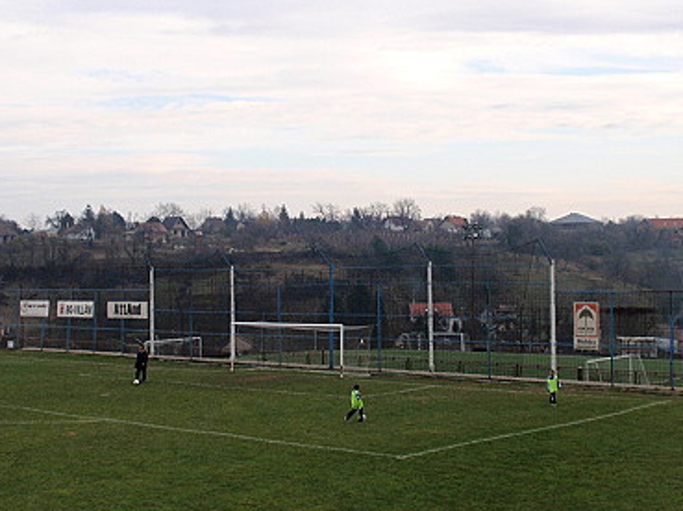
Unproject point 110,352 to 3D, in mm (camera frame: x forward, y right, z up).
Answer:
(57681, -13293, -5591)

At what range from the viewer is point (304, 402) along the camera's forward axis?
34.5m

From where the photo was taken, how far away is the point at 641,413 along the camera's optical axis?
3052 cm

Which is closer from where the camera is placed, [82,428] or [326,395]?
[82,428]

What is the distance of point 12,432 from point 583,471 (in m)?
16.0

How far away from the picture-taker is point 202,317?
55551 mm

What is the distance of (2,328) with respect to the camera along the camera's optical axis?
224 feet

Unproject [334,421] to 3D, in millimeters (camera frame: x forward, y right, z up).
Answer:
(29812, -223, -4898)

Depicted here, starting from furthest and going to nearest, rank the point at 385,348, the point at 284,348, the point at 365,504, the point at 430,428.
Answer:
the point at 284,348
the point at 385,348
the point at 430,428
the point at 365,504

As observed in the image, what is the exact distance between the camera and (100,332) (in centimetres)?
5990

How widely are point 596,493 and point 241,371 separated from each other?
28737mm

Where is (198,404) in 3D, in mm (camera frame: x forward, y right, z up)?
(34178, -4844, -5065)

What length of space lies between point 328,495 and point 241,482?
2.22 metres

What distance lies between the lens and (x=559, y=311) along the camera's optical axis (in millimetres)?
66640

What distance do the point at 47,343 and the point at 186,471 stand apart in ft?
142

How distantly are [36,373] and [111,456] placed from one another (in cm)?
2387

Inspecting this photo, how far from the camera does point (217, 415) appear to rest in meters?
31.4

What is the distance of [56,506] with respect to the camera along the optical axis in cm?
1886

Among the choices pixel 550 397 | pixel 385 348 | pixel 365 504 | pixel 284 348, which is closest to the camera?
pixel 365 504

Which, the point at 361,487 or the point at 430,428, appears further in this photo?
the point at 430,428

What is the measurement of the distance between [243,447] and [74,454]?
162 inches

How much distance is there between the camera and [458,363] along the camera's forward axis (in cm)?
4804

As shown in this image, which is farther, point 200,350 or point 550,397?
point 200,350
